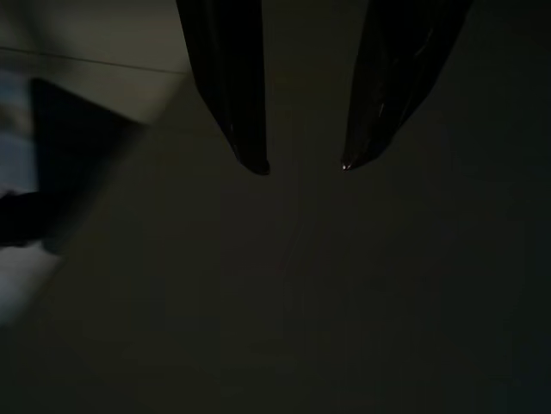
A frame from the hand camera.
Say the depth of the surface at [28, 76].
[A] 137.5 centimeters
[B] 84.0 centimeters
[B]
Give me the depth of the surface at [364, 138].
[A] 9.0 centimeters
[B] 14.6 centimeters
[A]
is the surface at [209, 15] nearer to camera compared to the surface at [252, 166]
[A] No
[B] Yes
[B]
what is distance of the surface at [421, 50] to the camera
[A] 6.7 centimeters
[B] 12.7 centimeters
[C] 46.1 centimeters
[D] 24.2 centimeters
[A]
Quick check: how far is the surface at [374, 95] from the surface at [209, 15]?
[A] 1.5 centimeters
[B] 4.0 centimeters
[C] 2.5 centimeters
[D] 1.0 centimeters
[B]
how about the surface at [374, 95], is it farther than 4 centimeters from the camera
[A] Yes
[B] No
[A]
